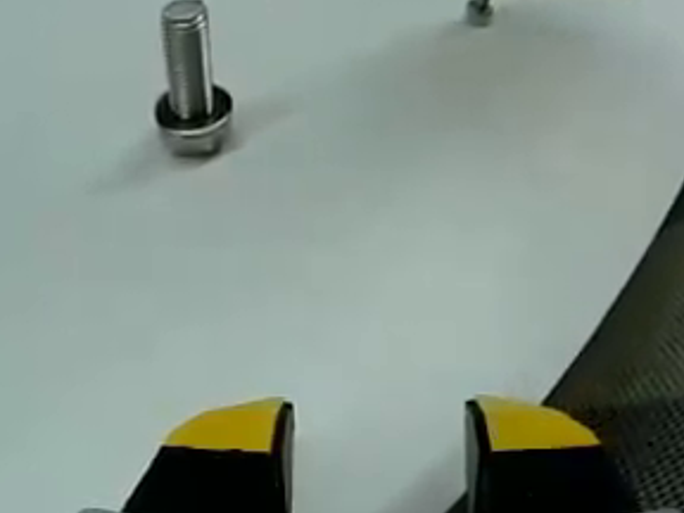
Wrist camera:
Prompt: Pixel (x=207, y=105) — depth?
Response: 20.7 centimetres

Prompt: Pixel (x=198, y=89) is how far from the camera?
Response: 19.7 centimetres

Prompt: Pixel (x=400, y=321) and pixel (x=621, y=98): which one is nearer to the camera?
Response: pixel (x=400, y=321)

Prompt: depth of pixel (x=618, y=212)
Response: 22.9 centimetres

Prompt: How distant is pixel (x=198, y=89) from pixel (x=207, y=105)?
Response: 1.1 centimetres

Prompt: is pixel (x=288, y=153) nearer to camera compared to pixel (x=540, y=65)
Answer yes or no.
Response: yes

